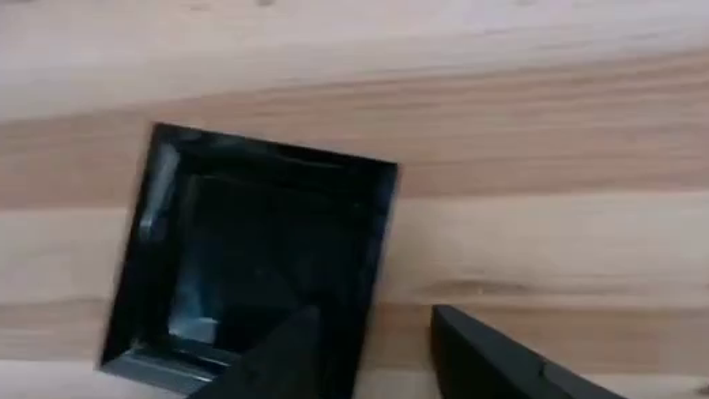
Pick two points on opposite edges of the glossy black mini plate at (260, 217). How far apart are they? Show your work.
Physical size ≈ 6.2 cm
Opposite edges: (125, 249), (370, 299)
Apparent size = √((370 - 125)² + (299 - 249)²) = 250 px
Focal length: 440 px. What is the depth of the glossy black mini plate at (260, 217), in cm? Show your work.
Distance = focal length · physical size / apparent size = 440 · 6.2 / 250 = 10.9 cm
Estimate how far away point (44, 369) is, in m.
0.13
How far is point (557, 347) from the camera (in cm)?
10.9
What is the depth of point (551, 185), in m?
0.11
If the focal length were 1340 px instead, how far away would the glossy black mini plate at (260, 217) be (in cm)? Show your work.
Distance = focal length · physical size / apparent size = 1340 · 6.2 / 250 = 33.2 cm
